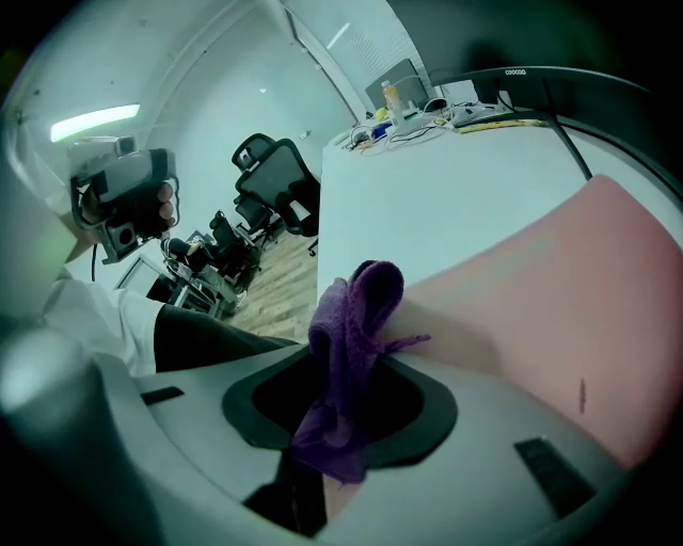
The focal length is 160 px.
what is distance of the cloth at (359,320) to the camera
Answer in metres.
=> Roughly 0.092 m.
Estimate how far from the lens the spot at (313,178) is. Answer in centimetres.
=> Roughly 100.1 cm.
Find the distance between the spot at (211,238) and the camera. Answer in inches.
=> The spot at (211,238) sits about 100.2 in away.
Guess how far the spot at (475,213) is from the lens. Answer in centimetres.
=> Approximately 13.3 cm.
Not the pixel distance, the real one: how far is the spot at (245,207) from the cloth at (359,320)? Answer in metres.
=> I get 3.117 m.
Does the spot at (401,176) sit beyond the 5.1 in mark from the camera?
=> Yes
